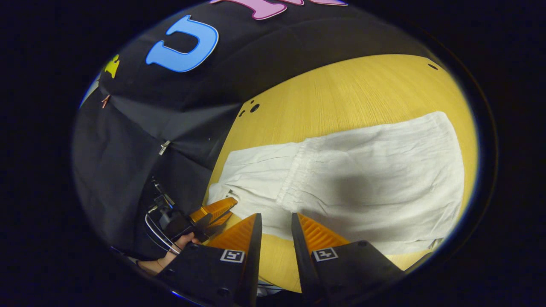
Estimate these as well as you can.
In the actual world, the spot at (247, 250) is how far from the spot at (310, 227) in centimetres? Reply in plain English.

The actual distance between the spot at (247, 250) and the spot at (310, 227) is close to 6.1 cm.

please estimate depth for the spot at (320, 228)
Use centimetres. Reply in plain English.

The camera's distance to the spot at (320, 228) comes out to 10.1 cm.

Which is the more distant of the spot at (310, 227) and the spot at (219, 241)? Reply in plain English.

Checking the spot at (310, 227) against the spot at (219, 241), the farther from the camera turns out to be the spot at (310, 227).

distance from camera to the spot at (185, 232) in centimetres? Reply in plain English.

The spot at (185, 232) appears at a camera distance of 17.5 cm.

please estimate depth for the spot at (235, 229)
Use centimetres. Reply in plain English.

The range from the camera to the spot at (235, 229) is 10.2 cm.

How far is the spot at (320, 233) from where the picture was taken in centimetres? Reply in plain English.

The spot at (320, 233) has a depth from the camera of 9.3 cm.

